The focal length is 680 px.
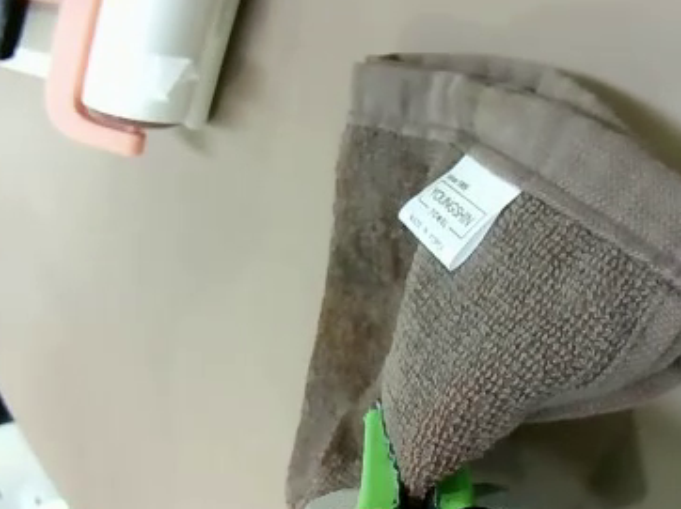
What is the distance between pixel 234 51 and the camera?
29.3cm

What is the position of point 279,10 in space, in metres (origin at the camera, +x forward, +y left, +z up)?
(0.271, 0.026, 0.100)

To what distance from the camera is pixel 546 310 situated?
12.4 centimetres

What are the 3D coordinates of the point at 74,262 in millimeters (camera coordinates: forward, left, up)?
(419, 170, -5)

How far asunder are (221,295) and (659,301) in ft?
0.727

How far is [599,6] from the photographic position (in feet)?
0.583

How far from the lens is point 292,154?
26.9 cm

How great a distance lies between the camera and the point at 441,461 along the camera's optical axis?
0.121 metres

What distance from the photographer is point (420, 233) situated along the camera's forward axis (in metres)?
0.151

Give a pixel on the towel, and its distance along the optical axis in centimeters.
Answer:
[540, 292], 12.6 centimeters

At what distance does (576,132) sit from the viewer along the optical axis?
141mm

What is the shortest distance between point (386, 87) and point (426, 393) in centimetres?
10.5

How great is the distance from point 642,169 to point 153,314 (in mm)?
276

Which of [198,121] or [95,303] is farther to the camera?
[95,303]

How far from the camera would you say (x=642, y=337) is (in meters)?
0.117

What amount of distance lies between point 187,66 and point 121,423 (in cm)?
22.6

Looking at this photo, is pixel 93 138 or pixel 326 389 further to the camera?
pixel 93 138

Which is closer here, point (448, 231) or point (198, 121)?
point (448, 231)
